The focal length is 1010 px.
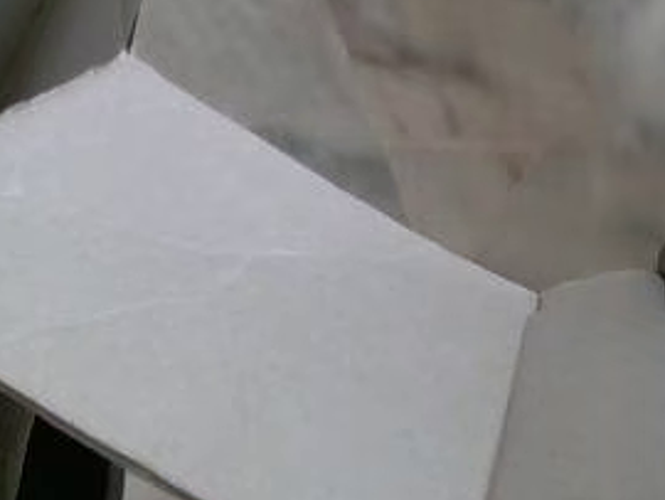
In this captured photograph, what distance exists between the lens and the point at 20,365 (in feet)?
0.238

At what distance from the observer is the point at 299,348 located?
90 millimetres

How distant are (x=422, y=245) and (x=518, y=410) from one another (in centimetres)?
2.4

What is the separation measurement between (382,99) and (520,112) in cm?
17.7

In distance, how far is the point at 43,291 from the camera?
0.077 meters

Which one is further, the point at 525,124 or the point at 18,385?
the point at 525,124

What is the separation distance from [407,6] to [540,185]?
23.2 centimetres

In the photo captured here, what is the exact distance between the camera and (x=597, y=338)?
10.2 cm

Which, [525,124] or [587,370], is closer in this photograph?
[587,370]

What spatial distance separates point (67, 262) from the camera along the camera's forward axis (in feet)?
0.267

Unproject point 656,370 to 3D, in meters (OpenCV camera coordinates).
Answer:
(0.030, 0.011, 0.095)

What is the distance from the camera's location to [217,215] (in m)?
0.098

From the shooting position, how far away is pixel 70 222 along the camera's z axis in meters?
0.085

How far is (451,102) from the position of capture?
1016mm

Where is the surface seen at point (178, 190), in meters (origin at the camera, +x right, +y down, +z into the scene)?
(-0.015, -0.006, 0.098)

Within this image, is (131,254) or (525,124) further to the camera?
(525,124)

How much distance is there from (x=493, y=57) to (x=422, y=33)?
9.3 cm
